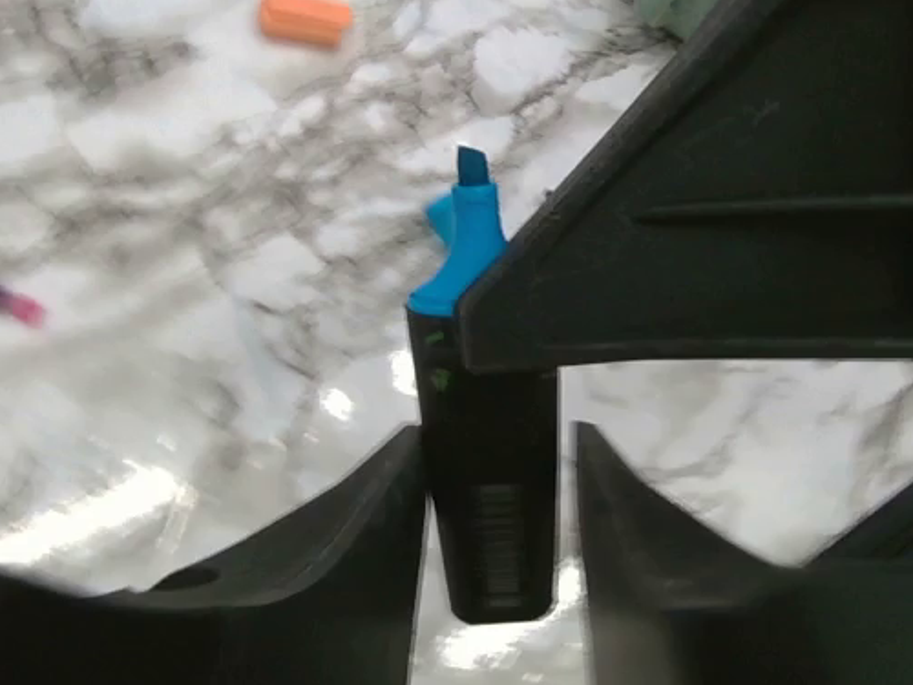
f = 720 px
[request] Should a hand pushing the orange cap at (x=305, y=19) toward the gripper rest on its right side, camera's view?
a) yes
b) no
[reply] b
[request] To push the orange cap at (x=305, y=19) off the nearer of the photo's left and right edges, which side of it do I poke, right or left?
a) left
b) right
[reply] b
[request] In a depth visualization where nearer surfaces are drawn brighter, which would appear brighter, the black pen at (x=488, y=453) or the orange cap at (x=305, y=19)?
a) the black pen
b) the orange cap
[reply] a
